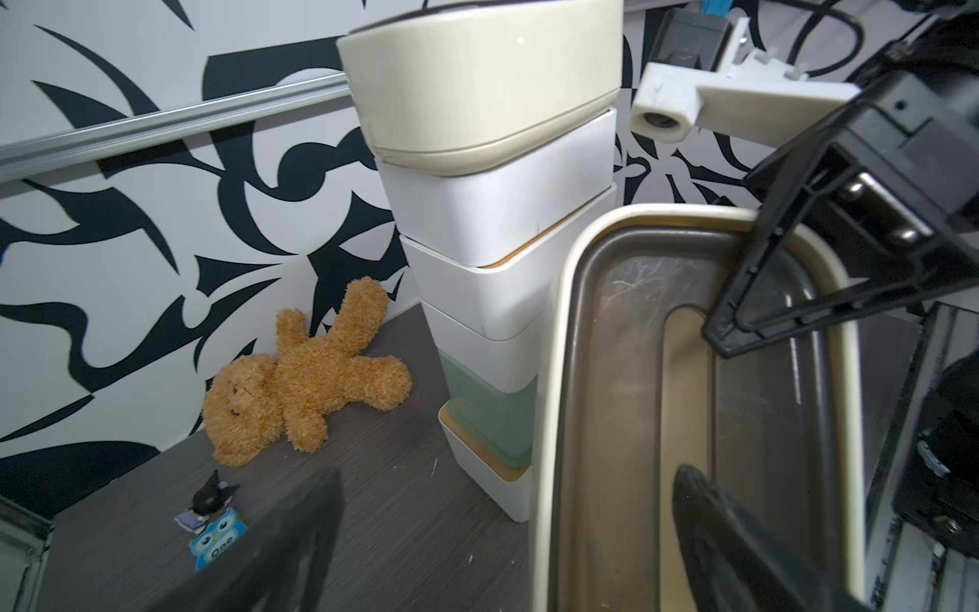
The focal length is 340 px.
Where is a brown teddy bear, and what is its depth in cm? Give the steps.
Pixel: (263, 393)
Edges: (276, 318), (326, 438)
Size in pixels = √((326 − 276)² + (438 − 318)²) = 130 px
Actual size ≈ 20.2 cm
Distance = focal length × actual size ÷ size in pixels = 340 × 20.2 ÷ 130 = 52.8 cm
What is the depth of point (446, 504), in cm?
42.6
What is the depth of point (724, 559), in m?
0.07
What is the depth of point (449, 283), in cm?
25.9
